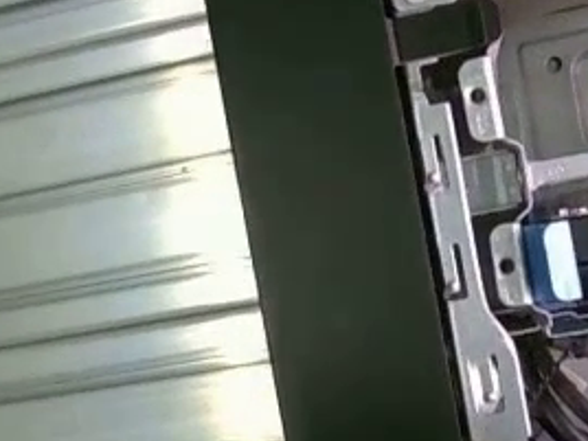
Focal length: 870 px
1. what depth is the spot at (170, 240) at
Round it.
14 in.
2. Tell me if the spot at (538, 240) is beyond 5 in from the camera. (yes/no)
Yes.
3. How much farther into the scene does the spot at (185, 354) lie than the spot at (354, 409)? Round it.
7 in.
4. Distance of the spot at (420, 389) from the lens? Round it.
7 in.
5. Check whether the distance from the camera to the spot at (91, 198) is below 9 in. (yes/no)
No.
